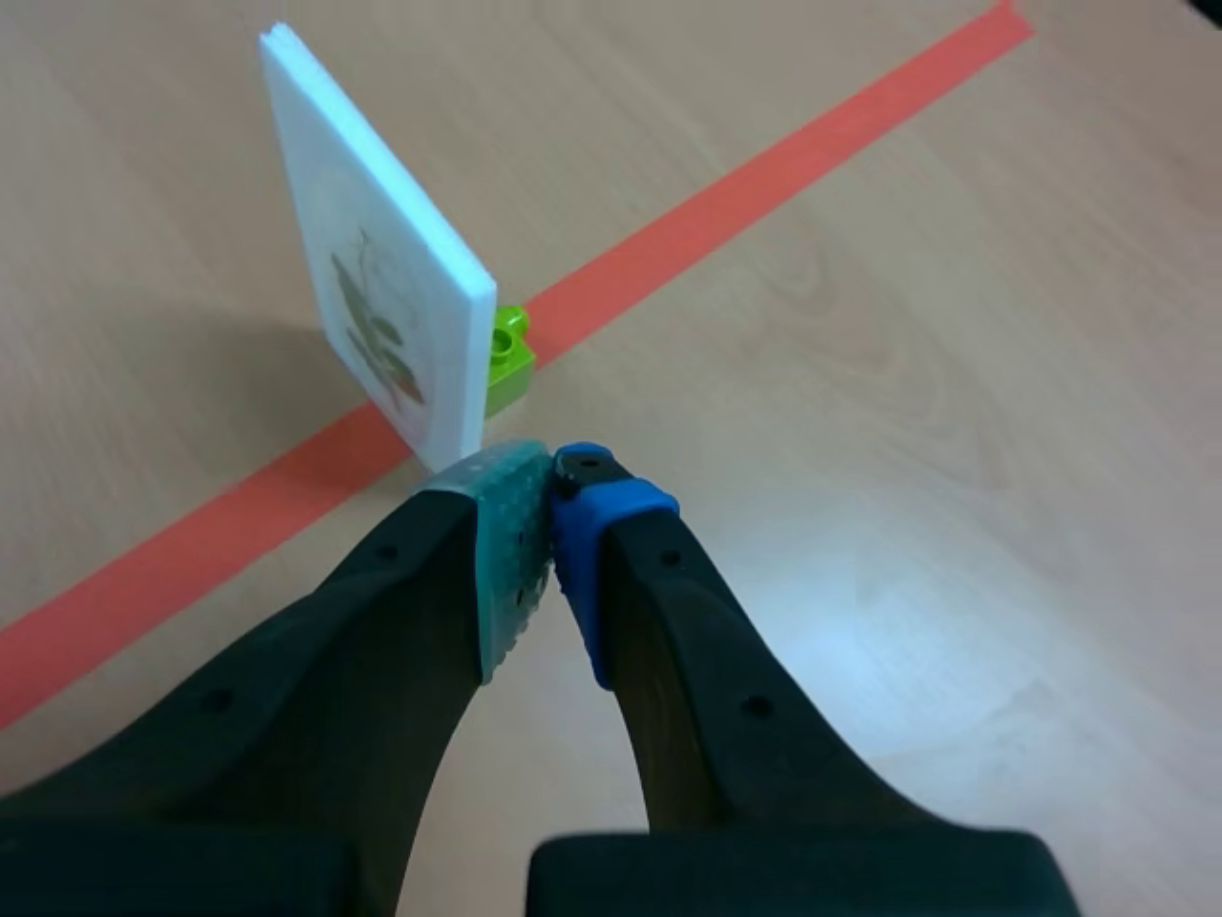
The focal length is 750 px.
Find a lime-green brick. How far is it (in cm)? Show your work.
Location: (510, 371)
Endpoints: (508, 404), (518, 307)
Apparent size = sqrt((518 - 508)^2 + (404 - 307)^2) = 98 px
Actual size ≈ 2.7 cm
Depth = focal length * actual size / apparent size = 750 * 2.7 / 98 = 20.7 cm
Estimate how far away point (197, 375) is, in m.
0.200
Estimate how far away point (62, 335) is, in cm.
19.8
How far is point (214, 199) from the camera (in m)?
0.220
